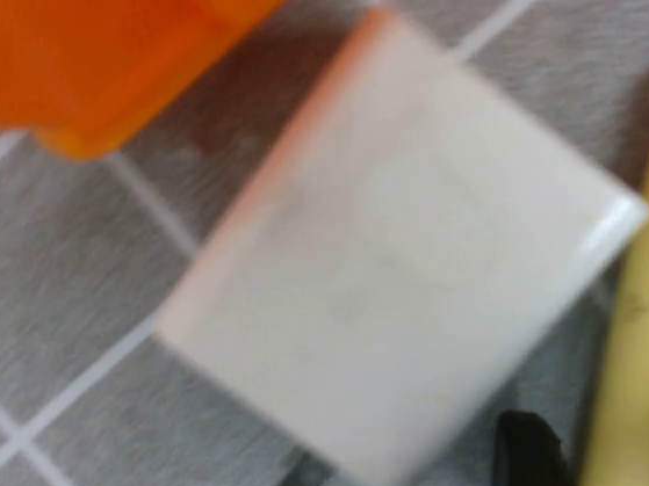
Is the white charger block's width bigger than 20 millimetres?
yes
